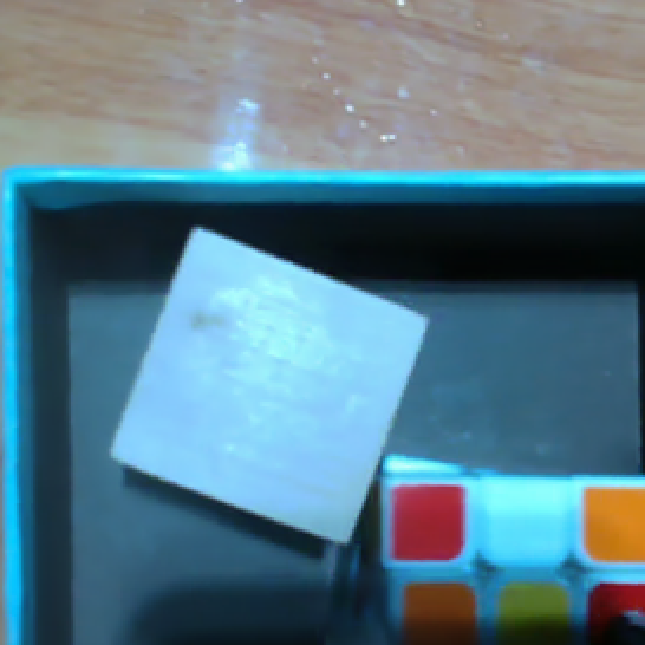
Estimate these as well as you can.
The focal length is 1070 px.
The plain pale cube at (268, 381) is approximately 5 cm in width.
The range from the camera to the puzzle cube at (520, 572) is 19 cm.
